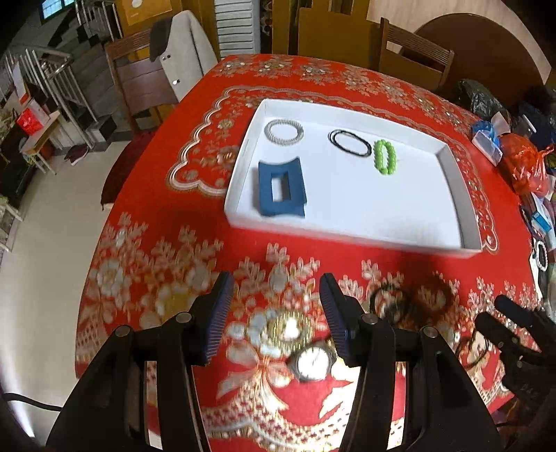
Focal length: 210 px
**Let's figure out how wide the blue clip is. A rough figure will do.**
The blue clip: about 47mm.

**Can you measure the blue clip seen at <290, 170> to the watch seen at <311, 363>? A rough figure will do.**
About 199mm.

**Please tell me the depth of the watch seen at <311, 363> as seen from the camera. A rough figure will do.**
166mm, roughly.

